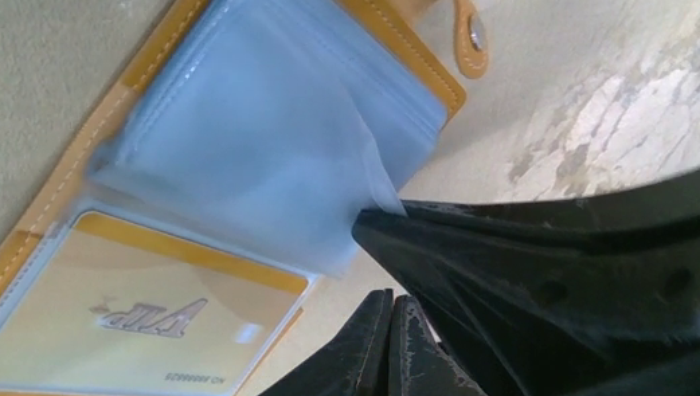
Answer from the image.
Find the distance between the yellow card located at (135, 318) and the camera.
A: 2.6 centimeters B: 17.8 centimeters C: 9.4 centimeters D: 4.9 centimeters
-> B: 17.8 centimeters
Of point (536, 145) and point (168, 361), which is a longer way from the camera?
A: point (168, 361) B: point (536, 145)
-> B: point (536, 145)
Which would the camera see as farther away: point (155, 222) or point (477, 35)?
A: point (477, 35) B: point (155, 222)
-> A: point (477, 35)
